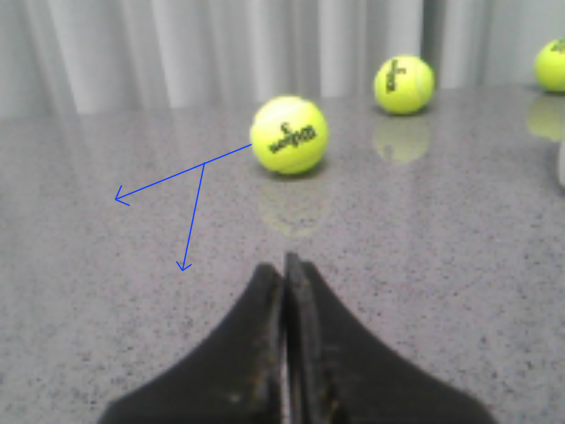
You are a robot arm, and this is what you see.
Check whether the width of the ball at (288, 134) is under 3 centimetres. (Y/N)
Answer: N.
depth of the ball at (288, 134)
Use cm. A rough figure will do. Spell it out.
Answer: Thirty-six centimetres.
